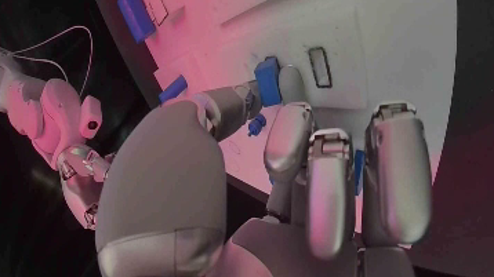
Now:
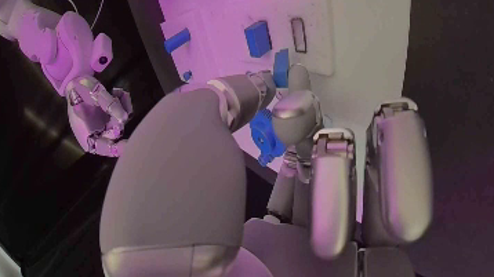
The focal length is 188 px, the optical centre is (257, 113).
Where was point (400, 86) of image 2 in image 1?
[448, 104]
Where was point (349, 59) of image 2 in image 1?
[385, 86]
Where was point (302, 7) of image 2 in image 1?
[323, 33]
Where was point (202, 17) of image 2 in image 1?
[197, 61]
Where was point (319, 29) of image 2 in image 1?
[347, 58]
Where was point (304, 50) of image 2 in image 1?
[328, 84]
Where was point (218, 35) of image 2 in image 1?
[218, 78]
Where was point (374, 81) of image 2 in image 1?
[416, 106]
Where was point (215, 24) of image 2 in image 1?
[214, 67]
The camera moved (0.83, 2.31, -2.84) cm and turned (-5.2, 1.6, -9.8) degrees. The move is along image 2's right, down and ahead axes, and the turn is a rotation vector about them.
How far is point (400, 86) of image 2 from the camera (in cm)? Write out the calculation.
In image 1: (448, 104)
Lens distortion: too large to triangulate
Depth by eye ~ 10.8 cm
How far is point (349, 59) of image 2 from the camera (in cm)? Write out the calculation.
In image 1: (385, 86)
Lens distortion: too large to triangulate
Depth by eye ~ 12.7 cm
